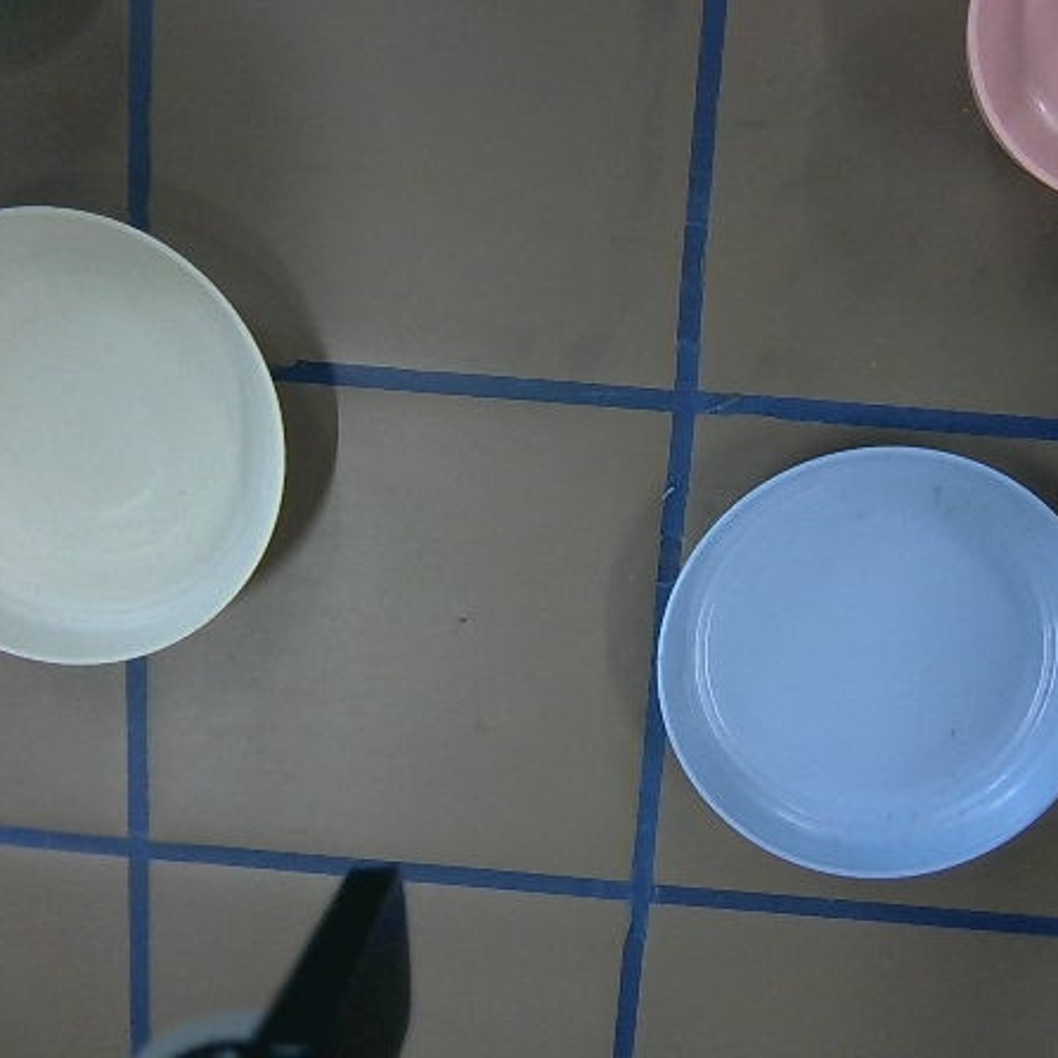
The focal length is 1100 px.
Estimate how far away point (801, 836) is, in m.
0.52
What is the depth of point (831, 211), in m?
0.48
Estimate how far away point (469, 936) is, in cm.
54.5
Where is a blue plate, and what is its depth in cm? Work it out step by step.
Pixel: (886, 661)
Endpoints: (886, 448), (886, 879)
Span in pixels = 879 - 448 = 431 px
Actual span: about 20.1 cm
Depth = focal length * actual span / span in pixels = 1100 * 20.1 / 431 = 51.3 cm
